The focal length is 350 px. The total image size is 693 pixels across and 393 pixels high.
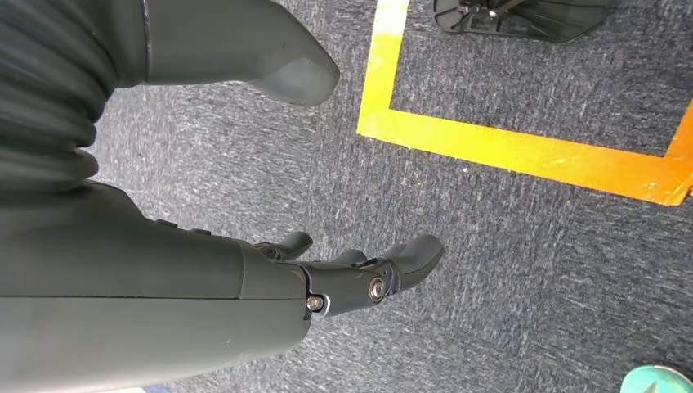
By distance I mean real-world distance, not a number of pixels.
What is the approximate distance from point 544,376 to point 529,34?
64.1 centimetres

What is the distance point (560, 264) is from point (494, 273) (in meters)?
0.118

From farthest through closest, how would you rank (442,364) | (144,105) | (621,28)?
(144,105), (442,364), (621,28)

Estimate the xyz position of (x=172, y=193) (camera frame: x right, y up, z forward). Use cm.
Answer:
(-53.4, 2.3, 108.5)

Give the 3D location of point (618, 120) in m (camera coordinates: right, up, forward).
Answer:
(0.446, 0.131, 0.569)

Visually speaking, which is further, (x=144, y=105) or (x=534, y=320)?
(x=144, y=105)

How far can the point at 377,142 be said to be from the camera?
2.496 feet

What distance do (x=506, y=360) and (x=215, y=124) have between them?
2.972ft

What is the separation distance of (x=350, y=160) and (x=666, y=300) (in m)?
0.625

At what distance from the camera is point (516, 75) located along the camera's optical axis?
62.4 cm

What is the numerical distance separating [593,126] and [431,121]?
0.275m

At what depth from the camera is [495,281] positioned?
27.67 inches

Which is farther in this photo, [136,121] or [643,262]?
[136,121]

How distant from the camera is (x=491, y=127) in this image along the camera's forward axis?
656 mm

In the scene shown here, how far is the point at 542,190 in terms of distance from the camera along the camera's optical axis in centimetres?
63.7

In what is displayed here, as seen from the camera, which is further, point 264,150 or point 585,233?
point 264,150

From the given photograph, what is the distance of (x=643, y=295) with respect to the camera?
1.958ft

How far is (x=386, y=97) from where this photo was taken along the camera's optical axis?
73.7cm

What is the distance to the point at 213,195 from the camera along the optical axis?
1.008 m

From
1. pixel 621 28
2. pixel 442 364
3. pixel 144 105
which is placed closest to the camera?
pixel 621 28

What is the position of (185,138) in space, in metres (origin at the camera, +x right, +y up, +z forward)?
(-0.463, 0.181, 1.018)

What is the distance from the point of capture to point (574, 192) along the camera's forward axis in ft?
2.014

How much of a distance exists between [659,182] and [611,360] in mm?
329
